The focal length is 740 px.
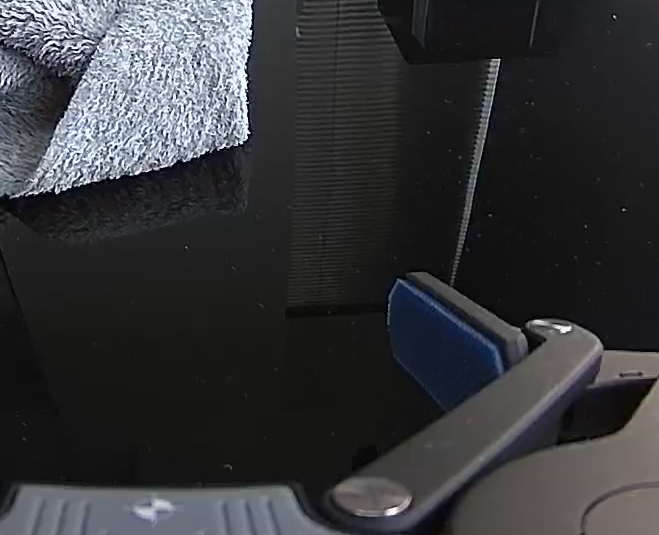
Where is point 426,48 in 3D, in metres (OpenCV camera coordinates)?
(0.043, -0.089, 0.301)

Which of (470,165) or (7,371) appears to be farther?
(470,165)

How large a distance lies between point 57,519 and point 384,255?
0.17 m

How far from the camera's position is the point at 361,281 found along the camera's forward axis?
0.21 m

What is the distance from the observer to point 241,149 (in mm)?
247

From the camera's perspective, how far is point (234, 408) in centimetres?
17.9

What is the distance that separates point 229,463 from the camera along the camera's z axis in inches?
6.65

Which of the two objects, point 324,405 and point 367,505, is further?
point 324,405

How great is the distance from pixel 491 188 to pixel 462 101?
0.164 feet

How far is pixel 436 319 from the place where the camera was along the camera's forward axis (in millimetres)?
123

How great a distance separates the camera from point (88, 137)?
0.696 ft

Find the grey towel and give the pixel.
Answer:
(51, 86)

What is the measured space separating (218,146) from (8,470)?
0.12 meters

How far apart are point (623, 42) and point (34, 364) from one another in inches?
11.21

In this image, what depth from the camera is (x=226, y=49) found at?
0.23 m

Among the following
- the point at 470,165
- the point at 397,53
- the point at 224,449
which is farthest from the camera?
the point at 397,53

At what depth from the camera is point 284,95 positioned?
27.0cm

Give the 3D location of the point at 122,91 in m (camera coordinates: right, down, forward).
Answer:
(-0.063, -0.053, 0.216)
